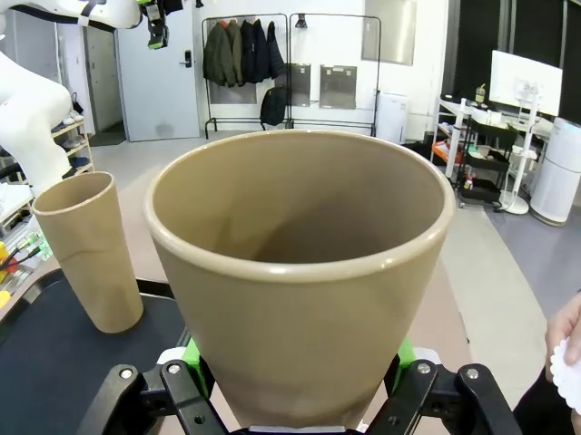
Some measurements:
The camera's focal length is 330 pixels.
what is distance of pixel [191, 38] to the camera
3.11 m

please estimate depth for pixel [214, 92]
3.67 m

How far apart, point to point, are pixel [321, 312] and pixel [40, 49]?
3.65 m

Identify whichever of pixel [321, 312] and pixel [40, 49] lies farther from the camera.
pixel [40, 49]

Pixel [517, 354] nearer to the lens than pixel [432, 242]? True or false?
false

